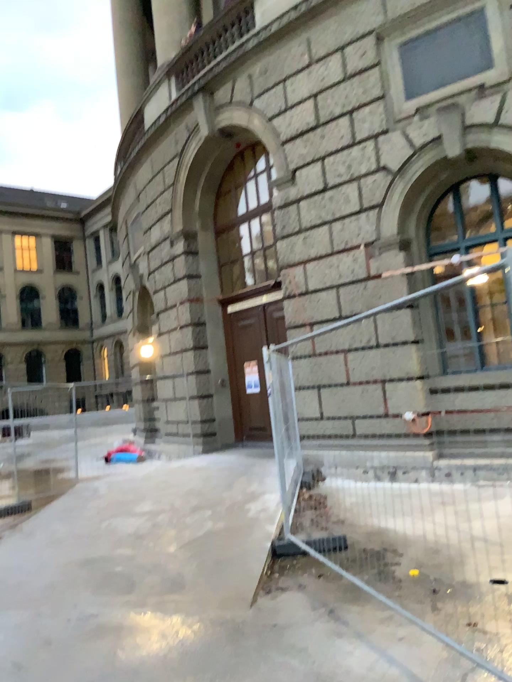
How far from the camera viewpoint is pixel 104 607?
13.4 feet

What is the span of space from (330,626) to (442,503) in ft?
4.10

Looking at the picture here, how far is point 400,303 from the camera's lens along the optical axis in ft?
10.4

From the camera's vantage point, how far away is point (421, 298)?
294 centimetres

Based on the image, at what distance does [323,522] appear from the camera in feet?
15.0

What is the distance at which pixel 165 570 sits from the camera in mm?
4770

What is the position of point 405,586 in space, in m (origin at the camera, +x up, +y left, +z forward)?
(-1.46, -0.87, 3.28)

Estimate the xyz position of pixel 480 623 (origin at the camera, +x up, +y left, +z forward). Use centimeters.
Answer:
(-157, -122, 307)

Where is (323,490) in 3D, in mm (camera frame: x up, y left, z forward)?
(-1264, -547, 4570)

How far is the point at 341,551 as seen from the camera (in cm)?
423

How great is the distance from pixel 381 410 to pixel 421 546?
795mm

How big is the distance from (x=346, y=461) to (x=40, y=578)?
9.03ft

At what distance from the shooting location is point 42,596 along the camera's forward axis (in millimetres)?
4320

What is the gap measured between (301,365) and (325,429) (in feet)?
2.26

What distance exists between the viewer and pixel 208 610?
156 inches

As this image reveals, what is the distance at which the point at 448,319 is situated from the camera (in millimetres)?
2787

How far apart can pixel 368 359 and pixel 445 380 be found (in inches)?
34.8
